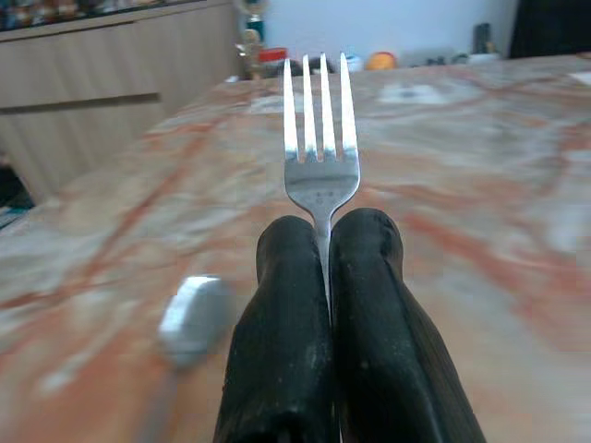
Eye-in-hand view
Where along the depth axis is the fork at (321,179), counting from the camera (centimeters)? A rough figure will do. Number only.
12
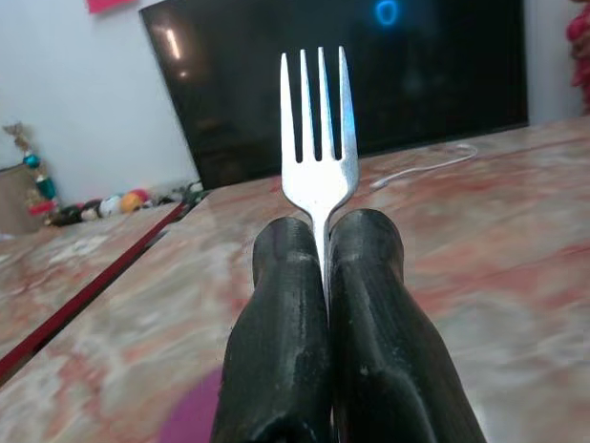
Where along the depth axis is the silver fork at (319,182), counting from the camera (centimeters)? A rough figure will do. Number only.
11
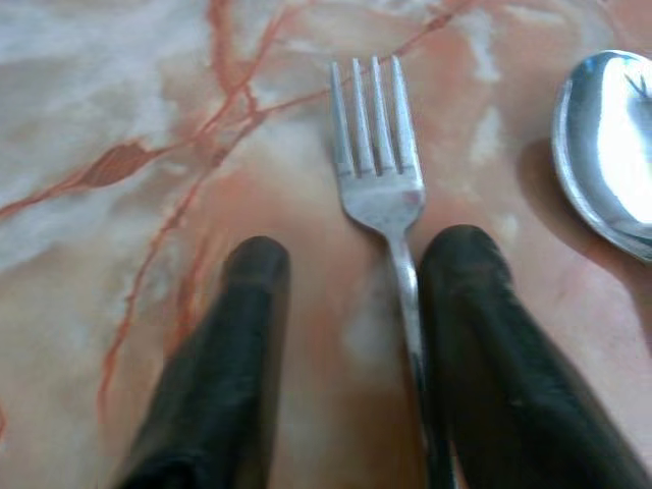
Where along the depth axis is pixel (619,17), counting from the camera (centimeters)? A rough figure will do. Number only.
15
